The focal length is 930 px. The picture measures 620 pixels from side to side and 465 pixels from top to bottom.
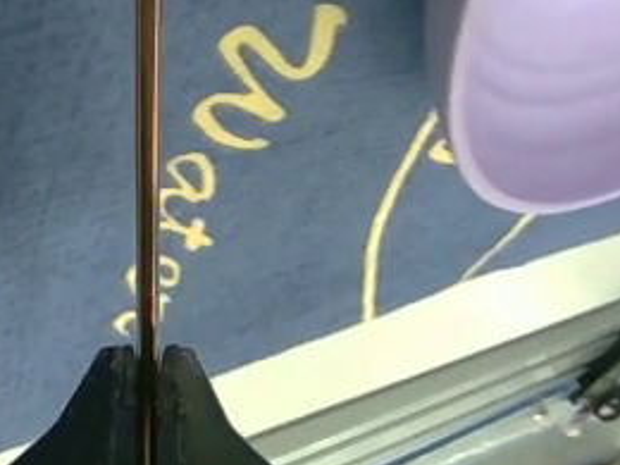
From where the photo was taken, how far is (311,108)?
0.179 metres

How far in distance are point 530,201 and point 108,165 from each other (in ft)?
0.304

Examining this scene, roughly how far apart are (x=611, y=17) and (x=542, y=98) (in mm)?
24

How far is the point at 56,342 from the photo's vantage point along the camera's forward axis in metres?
0.187

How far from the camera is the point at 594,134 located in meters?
0.227

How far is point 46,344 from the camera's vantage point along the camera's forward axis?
186mm

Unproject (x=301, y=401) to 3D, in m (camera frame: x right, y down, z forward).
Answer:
(-0.004, 0.059, 0.327)

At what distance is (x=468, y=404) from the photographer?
0.479 m

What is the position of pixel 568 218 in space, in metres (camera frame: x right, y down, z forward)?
(0.081, -0.004, 0.317)

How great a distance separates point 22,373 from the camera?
188 mm

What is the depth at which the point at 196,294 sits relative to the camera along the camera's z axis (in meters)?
0.208

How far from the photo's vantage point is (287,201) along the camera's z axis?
0.666ft

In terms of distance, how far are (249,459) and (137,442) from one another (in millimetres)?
13

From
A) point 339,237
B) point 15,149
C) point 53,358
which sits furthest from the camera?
point 339,237

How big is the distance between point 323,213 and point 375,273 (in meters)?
0.048

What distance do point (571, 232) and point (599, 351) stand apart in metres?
0.248

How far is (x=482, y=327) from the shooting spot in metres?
0.383

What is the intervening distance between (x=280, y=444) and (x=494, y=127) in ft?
0.642

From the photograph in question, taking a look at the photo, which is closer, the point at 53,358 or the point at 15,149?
the point at 15,149

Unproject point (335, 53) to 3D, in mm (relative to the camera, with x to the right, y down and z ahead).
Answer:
(4, -32, 169)

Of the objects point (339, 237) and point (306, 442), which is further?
point (306, 442)

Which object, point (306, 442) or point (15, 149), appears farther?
point (306, 442)

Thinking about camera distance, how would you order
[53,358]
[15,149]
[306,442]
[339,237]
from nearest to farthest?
[15,149]
[53,358]
[339,237]
[306,442]
